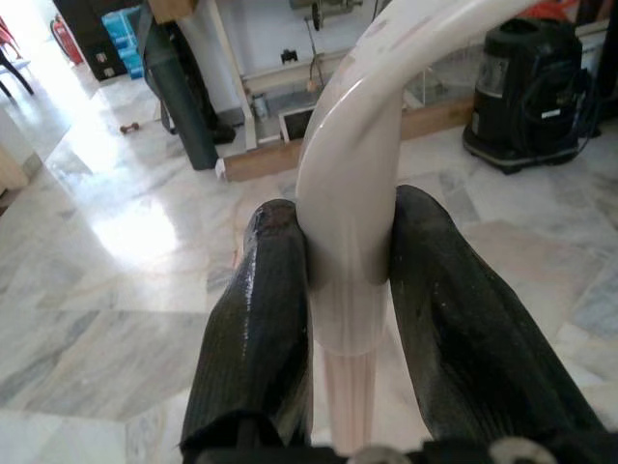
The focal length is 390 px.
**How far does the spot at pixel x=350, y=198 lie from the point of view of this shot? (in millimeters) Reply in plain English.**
Seen from the camera, the spot at pixel x=350, y=198 lies at a depth of 74 mm.

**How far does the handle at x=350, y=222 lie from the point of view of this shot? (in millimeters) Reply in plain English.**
Seen from the camera, the handle at x=350, y=222 lies at a depth of 78 mm.

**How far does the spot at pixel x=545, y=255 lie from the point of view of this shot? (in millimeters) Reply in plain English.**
Seen from the camera, the spot at pixel x=545, y=255 lies at a depth of 1018 mm.

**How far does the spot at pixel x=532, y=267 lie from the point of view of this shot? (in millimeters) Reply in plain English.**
Seen from the camera, the spot at pixel x=532, y=267 lies at a depth of 997 mm.

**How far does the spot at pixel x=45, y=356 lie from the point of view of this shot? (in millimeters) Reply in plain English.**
Seen from the camera, the spot at pixel x=45, y=356 lies at a depth of 1060 mm.

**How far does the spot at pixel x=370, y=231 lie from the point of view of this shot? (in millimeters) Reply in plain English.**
Seen from the camera, the spot at pixel x=370, y=231 lies at a depth of 80 mm.

